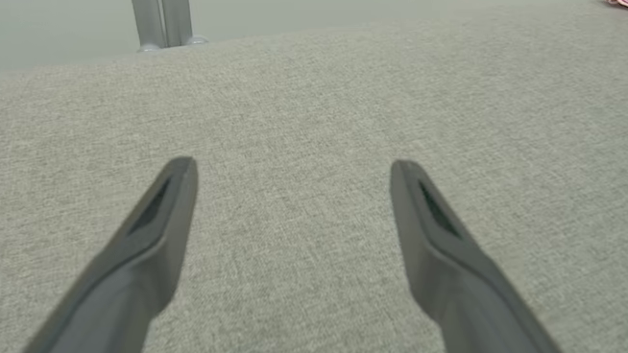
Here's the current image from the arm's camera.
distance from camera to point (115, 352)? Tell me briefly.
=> About 0.065 m from the camera.
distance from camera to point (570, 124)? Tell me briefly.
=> About 0.249 m from the camera.
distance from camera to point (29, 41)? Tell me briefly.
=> About 0.561 m from the camera.
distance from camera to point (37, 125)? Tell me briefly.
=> About 0.233 m from the camera.
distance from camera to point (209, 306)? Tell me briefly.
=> About 0.154 m from the camera.
